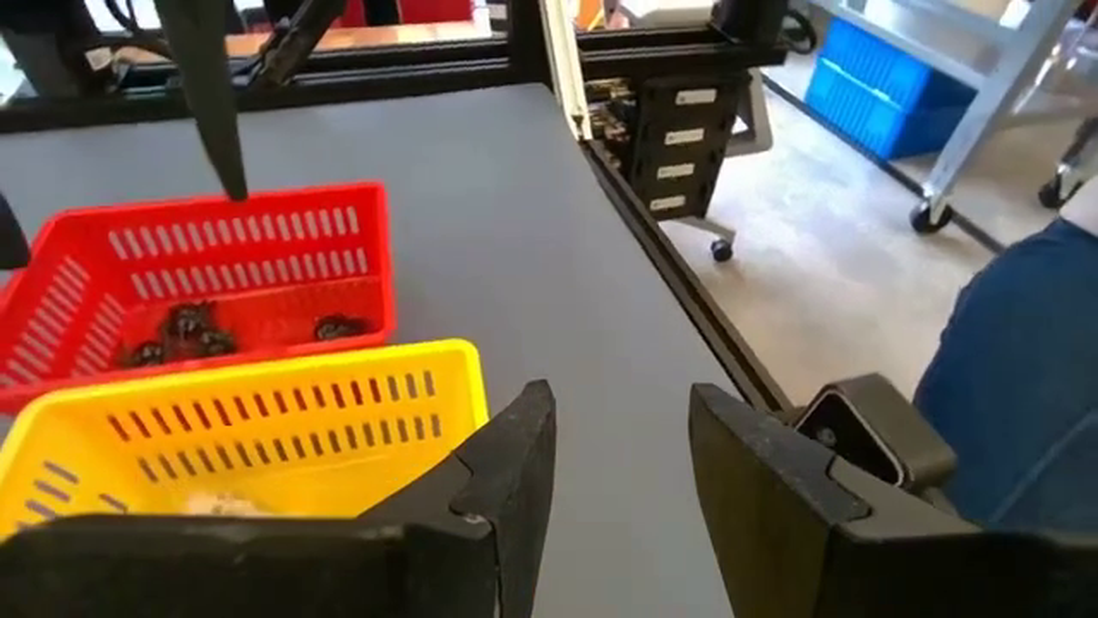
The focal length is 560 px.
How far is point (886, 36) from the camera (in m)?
2.06
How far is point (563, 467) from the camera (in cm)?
24.5
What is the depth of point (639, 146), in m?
0.59
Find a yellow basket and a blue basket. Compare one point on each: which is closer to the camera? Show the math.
Yellow basket: at (302, 435), depth ~ 22.3 cm
Blue basket: at (920, 88), depth ~ 198.9 cm
Depths: 22.3 < 198.9
Closer: yellow basket
